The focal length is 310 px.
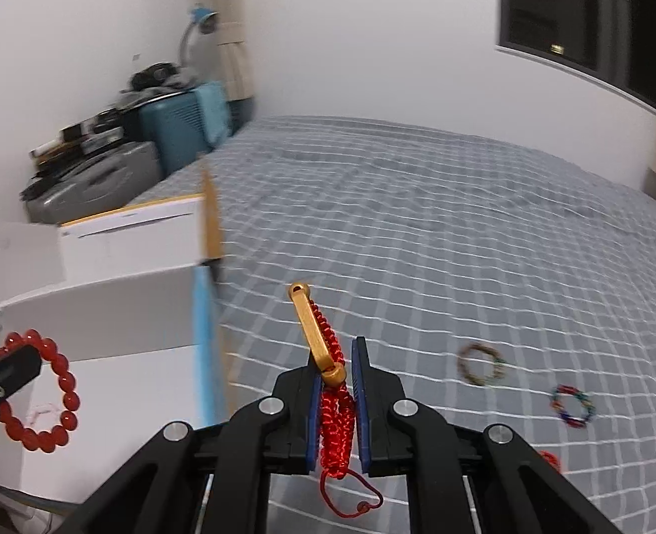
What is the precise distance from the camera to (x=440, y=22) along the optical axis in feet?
2.513

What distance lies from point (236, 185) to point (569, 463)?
874 millimetres

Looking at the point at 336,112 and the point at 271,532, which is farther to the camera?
the point at 336,112

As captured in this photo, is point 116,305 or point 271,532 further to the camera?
point 116,305

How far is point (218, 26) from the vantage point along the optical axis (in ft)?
2.857

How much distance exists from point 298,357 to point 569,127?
3.935 feet

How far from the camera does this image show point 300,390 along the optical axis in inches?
3.28

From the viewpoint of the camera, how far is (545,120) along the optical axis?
81.9cm

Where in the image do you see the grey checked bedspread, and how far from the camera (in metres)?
(433, 245), 0.553 metres

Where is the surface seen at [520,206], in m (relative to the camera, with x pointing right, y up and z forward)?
(0.515, 0.165, 0.700)

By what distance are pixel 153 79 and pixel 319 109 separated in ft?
2.158

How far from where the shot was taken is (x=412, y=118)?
1.013m

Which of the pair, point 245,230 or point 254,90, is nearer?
point 245,230

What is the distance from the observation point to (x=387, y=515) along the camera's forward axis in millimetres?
204

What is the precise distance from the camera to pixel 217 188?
762 mm

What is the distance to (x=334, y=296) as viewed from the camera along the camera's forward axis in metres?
0.428

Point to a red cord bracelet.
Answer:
(334, 420)

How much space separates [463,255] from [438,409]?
0.325m

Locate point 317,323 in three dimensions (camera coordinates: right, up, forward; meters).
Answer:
(-0.004, -0.019, 0.105)
